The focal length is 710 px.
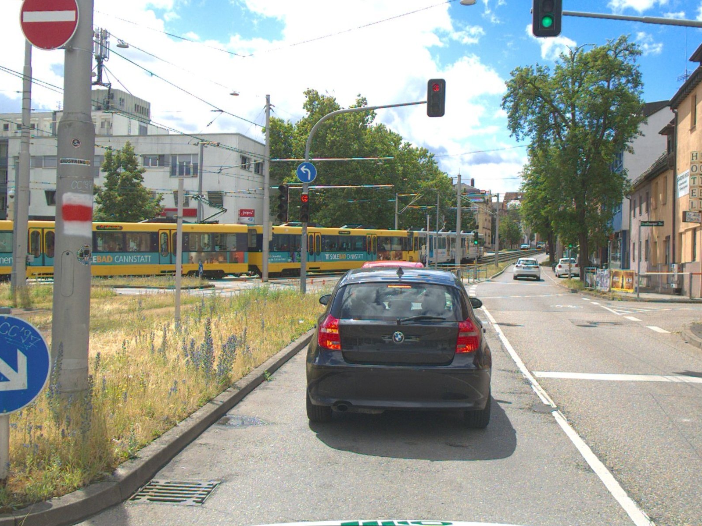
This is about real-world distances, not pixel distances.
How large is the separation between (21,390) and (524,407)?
16.7ft

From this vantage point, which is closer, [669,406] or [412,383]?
[412,383]

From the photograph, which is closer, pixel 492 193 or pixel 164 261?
pixel 164 261

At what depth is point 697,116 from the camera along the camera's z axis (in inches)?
1132

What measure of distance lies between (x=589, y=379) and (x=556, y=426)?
3.00 metres

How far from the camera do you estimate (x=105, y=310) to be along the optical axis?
1872 centimetres

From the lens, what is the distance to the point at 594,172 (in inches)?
1482

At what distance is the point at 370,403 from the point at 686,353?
8.13 meters

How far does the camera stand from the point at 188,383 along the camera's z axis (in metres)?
7.29

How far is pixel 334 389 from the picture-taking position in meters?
6.00

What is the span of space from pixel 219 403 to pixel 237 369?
5.04 feet

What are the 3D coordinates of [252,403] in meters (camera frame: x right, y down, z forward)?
(-1.06, 1.43, 7.61)

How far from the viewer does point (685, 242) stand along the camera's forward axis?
30763 millimetres

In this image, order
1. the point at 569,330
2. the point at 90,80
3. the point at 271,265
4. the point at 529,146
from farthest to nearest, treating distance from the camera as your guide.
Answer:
1. the point at 271,265
2. the point at 529,146
3. the point at 569,330
4. the point at 90,80

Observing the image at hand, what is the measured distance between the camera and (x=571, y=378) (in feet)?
30.8

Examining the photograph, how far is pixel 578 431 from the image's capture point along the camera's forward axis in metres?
6.56

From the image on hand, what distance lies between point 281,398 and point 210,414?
1.42m

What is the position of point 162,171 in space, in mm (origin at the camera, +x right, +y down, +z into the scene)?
(-19212, -8937, 72644)

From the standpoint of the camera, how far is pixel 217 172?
71.1 meters

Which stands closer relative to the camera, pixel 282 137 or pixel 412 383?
pixel 412 383

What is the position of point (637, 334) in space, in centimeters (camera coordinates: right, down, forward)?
(604, 144, 1489)

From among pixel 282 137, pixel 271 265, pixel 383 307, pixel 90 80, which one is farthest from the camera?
pixel 282 137

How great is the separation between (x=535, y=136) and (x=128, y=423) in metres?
39.7
